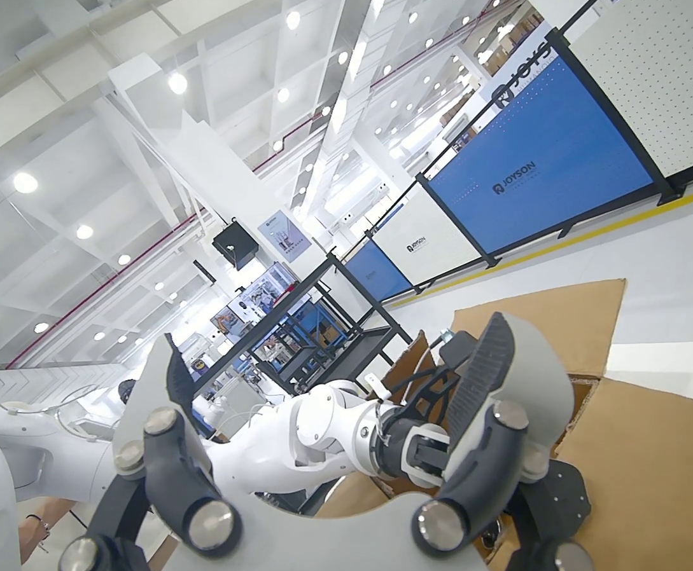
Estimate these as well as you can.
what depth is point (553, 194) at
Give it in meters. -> 2.375 meters
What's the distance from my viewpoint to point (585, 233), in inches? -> 88.1 inches
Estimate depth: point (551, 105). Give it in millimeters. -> 1984 millimeters
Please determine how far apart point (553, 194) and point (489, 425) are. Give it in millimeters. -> 2886 millimeters
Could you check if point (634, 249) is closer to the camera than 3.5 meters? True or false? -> True
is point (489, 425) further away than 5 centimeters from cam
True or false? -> True
